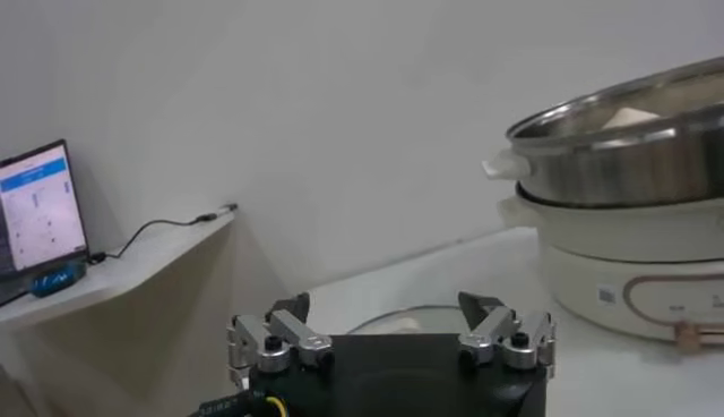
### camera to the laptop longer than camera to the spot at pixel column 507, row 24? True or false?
True.

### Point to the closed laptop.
No closed laptop visible.

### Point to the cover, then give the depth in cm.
column 396, row 318, 55.1 centimeters

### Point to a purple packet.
Not in frame.

